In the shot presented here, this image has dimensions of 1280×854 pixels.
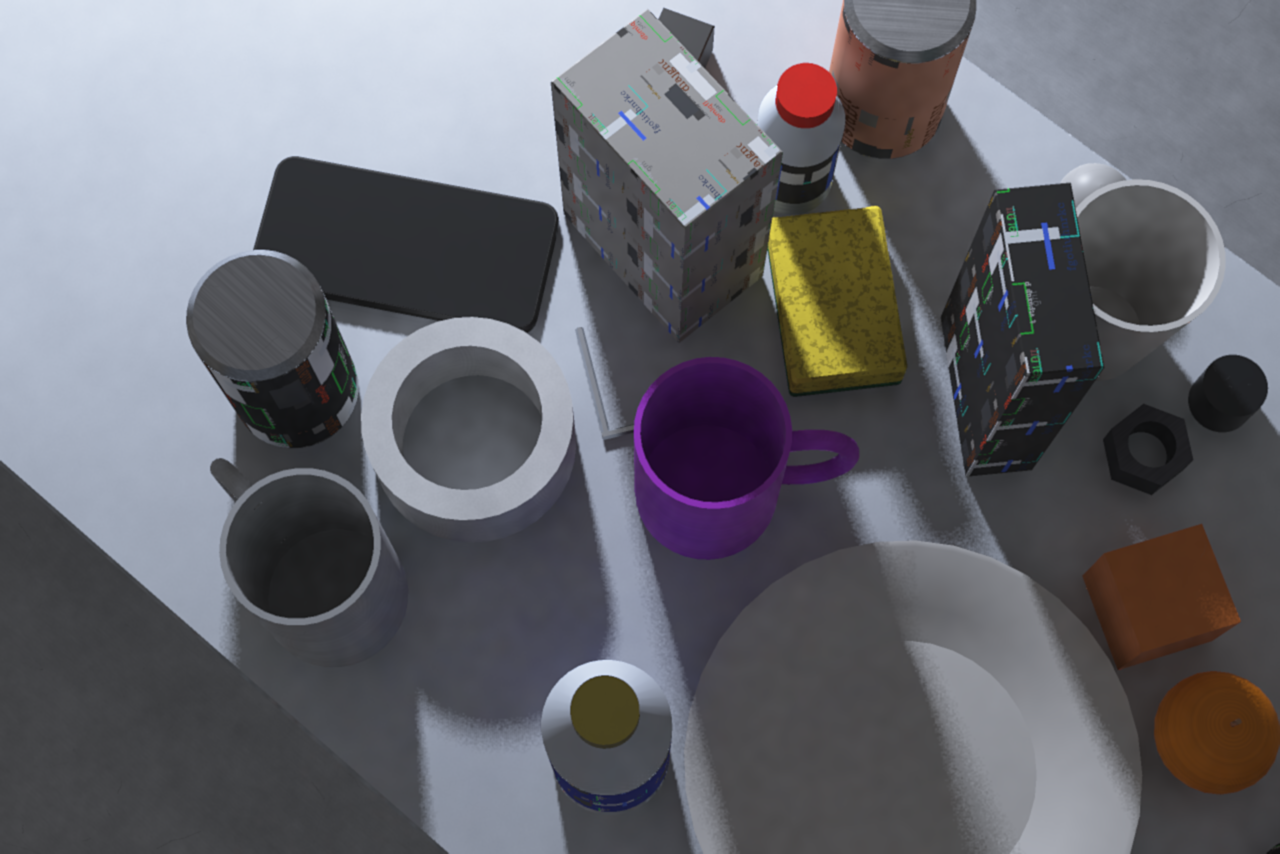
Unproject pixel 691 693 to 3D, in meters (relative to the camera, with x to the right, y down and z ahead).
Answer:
(0.026, 0.135, 0.999)

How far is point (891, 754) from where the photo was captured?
98.6 cm

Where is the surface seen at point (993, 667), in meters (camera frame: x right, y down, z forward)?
(0.179, 0.122, 0.997)

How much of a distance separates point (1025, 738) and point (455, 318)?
0.357m

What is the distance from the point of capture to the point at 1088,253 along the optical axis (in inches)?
40.10

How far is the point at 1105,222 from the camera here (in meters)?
0.990

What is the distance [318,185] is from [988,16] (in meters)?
1.000

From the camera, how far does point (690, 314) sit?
1.022 meters

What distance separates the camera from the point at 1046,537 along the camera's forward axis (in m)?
1.022

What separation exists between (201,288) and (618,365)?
23.1cm

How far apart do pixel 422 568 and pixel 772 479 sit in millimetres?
205

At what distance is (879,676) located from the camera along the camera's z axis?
997mm

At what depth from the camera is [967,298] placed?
97.9 centimetres

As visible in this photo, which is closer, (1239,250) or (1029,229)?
(1029,229)

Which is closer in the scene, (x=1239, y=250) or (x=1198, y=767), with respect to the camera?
(x=1198, y=767)

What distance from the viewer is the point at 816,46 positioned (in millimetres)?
1103

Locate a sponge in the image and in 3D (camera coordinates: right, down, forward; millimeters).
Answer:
[836,302], at (103, -65, 1031)

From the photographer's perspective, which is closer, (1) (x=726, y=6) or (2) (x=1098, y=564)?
(2) (x=1098, y=564)
